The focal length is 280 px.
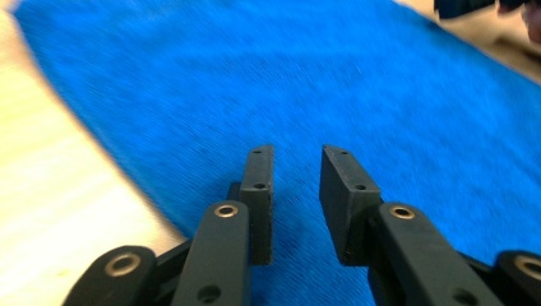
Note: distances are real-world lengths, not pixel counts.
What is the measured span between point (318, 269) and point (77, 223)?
9.9cm

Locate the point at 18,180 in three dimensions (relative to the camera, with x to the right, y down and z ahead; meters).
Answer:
(-0.107, 0.012, 0.117)

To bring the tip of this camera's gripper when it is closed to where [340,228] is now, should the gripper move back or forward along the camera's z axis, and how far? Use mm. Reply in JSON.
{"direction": "back", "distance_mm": 34}

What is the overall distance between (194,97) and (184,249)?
0.099 m

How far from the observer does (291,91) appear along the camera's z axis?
0.547 ft

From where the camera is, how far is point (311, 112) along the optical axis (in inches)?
6.41

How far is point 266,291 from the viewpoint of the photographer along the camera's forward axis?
0.312 feet

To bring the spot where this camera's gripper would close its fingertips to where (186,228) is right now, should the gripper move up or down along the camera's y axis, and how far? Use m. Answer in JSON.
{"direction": "down", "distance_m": 0.022}

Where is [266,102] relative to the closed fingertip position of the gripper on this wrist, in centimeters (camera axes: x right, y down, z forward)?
(-1.3, -3.5, 4.6)

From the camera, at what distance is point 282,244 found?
0.106 metres

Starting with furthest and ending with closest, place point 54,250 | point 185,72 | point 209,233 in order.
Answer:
1. point 185,72
2. point 54,250
3. point 209,233

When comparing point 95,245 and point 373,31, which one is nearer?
point 95,245

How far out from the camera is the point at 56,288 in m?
0.100

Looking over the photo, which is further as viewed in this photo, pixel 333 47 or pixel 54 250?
pixel 333 47

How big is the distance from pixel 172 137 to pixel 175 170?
19mm

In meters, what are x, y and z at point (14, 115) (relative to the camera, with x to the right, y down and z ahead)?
(-0.124, -0.018, 0.133)

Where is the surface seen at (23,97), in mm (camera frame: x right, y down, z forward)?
(-125, -28, 140)

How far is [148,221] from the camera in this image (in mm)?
117

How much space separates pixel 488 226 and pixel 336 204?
0.106 m

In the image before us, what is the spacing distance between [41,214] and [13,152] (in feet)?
0.116

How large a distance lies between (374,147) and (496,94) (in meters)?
0.148

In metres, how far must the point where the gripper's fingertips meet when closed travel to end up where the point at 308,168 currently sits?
0.025

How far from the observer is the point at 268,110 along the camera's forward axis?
15.5 centimetres

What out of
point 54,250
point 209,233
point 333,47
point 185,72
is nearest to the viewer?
point 209,233

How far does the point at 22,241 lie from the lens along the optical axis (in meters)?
0.105

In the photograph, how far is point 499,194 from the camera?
0.153 m
